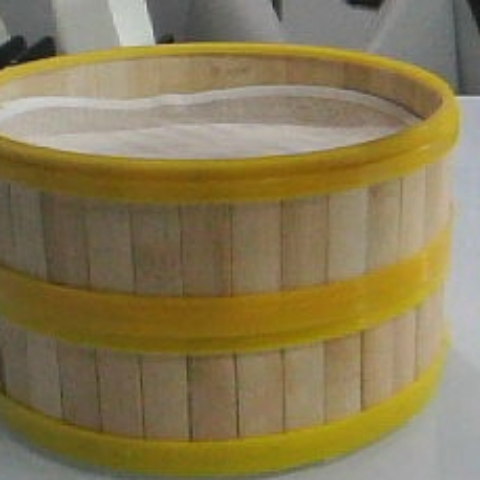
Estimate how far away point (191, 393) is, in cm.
38.7
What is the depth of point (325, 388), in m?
0.400
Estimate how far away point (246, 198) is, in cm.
35.8
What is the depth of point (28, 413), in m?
0.415
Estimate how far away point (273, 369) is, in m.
0.388
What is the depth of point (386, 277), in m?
0.394
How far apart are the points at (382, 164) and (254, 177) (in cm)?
5.0
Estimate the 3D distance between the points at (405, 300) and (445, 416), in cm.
6.4
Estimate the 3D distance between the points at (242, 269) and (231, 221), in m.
0.019
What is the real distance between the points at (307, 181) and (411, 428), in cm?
13.1
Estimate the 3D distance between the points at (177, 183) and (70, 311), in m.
0.066
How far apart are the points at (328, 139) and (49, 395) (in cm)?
20.5
